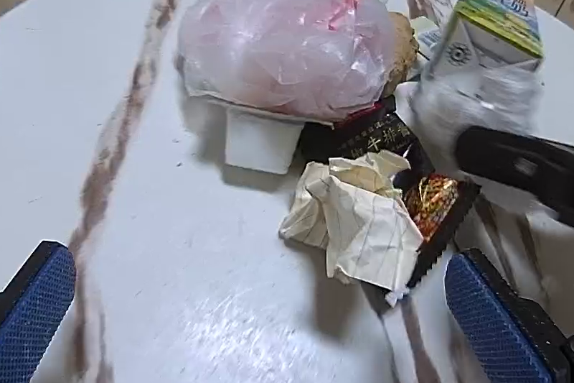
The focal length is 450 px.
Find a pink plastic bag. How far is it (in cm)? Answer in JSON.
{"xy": [299, 39], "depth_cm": 17.0}
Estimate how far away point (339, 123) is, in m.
0.191
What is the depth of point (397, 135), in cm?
18.3
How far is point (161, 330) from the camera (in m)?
0.148
